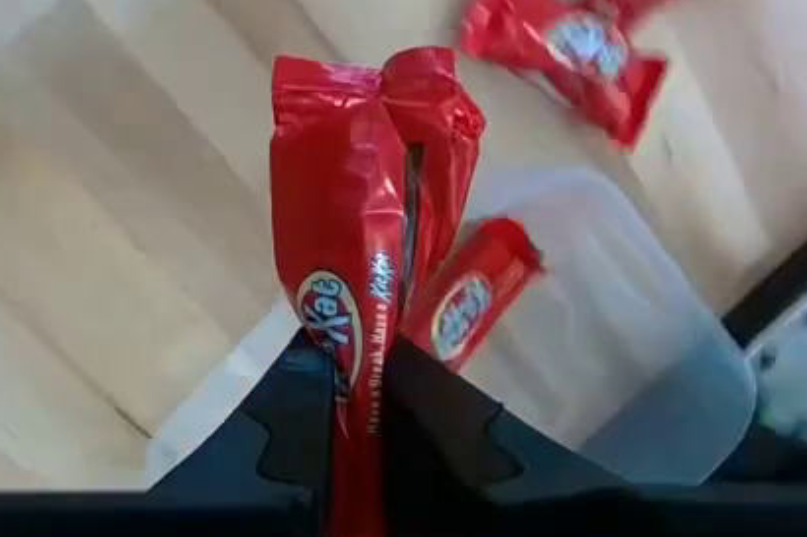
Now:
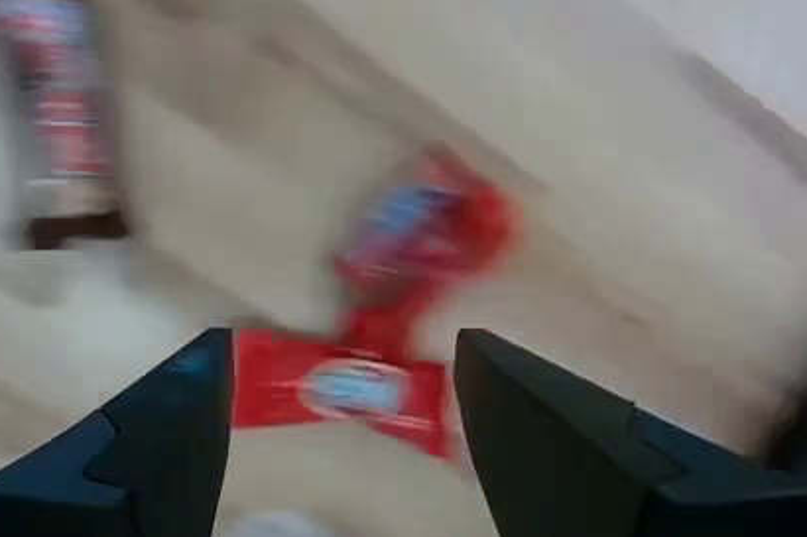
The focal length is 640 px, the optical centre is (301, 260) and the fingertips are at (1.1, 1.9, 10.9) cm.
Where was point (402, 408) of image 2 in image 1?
[618, 78]
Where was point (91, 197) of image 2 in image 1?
out of view
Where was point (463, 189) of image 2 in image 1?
out of view
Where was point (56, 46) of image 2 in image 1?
out of view
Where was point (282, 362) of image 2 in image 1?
out of view
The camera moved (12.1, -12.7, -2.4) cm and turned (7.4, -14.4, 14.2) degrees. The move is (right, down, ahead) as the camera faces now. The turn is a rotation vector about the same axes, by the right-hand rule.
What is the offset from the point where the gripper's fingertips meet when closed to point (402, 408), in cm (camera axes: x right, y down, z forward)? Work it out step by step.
In image 1: (618, 78)
Lens distortion: small
Without the rotation = (618, 78) rotated by (-7.4, 14.4, -14.2) degrees = (776, 40)
Shift in x = 776 − 402 = 374 px
Pixels from centre = 776 − 301 = 475 px
Depth = (focal length × move right − pixels from centre × move ahead) / shift = (640 × 12.1 − 475 × (-2.4)) / 374 = (7744 − (-1140)) / 374 = 8884 / 374 = 23.8 cm
Right of the camera = (x − centre x) × depth / focal length = (402 − 301) × 23.8 / 640 = 3.8 cm
Down from the camera = (y − centre y) × depth / focal length = (408 − 260) × 23.8 / 640 = 5.5 cm
From the fingertips = (right, down, depth) − fingertips = (3.8, 5.5, 23.8) − (1.1, 1.9, 10.9) = (2.7, 3.6, 12.9) cm
Would closing now pinch that exact spot? no
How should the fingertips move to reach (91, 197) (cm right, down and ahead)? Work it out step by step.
In image 1: out of view, so can't triangulate
Depth by eye ≈ 21.2 cm
Right of the camera = (x − centre x) × depth / focal length = (91 − 301) × 21.2 / 640 = -7.0 cm
Down from the camera = (y − centre y) × depth / focal length = (197 − 260) × 21.2 / 640 = -2.1 cm
From the fingertips = (right, down, depth) − fingertips = (-7.0, -2.1, 21.2) − (1.1, 1.9, 10.9) = (-8.1, -4.0, 10.3) cm
Would closing now pinch that exact spot? no
